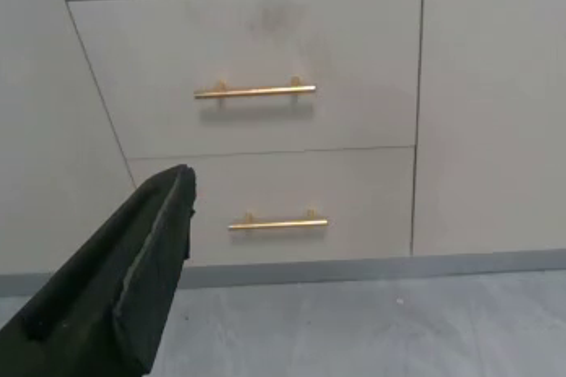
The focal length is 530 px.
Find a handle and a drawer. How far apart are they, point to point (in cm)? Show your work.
Handle: pixel (295, 90), depth ≈ 71.7 cm
Drawer: pixel (332, 36), depth ≈ 68.2 cm
Gap in the image plane ≈ 8.1 cm
Depth gap = 71.7 - 68.2 = 3.5 cm
Straight-line distance = √(gap in the image plane² + depth gap²) = √(8.1² + 3.5²) = 8.8 cm
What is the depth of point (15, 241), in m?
0.898
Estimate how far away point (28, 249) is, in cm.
91.3
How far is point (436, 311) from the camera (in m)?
0.899
